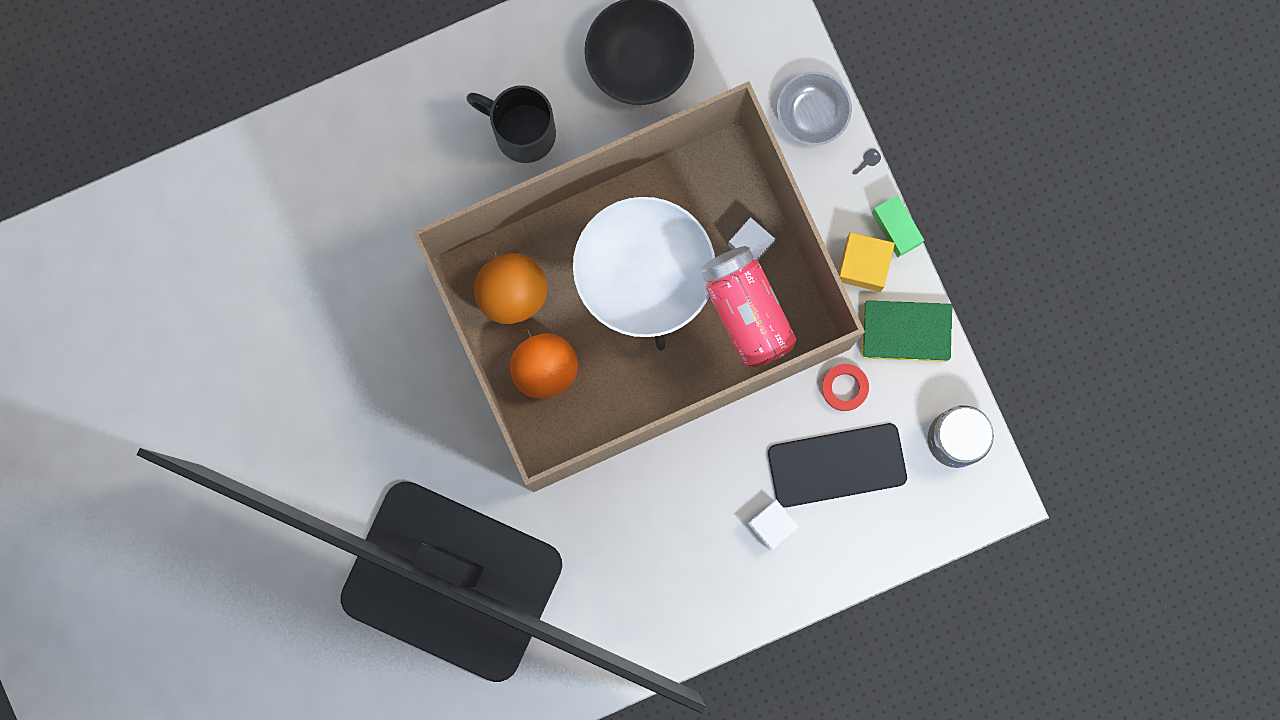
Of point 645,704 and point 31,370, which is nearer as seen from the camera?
point 31,370

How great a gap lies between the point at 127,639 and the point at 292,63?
1.170 m

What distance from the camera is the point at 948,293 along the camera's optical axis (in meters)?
4.009

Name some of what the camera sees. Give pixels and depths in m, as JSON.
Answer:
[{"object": "jar", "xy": [960, 436], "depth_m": 3.070}, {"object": "bowl", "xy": [639, 51], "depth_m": 3.201}]

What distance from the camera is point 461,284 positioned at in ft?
10.433

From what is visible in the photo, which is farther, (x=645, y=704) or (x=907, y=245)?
(x=645, y=704)

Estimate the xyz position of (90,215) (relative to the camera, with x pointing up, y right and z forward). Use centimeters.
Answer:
(16.8, -63.8, 319.0)

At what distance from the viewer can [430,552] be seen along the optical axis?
2878mm

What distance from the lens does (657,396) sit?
3169mm

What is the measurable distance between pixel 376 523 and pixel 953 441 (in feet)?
2.179

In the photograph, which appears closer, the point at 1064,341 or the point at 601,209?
the point at 601,209

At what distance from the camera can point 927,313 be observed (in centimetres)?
315.5

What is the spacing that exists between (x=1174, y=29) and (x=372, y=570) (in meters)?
1.588

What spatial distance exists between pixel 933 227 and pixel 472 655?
3.938ft

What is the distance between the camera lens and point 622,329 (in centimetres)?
302.2

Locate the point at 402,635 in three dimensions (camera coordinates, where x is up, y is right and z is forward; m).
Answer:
(-0.315, -0.271, 3.139)

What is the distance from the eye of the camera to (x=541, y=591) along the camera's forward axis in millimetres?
3143

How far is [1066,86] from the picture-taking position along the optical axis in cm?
403.4
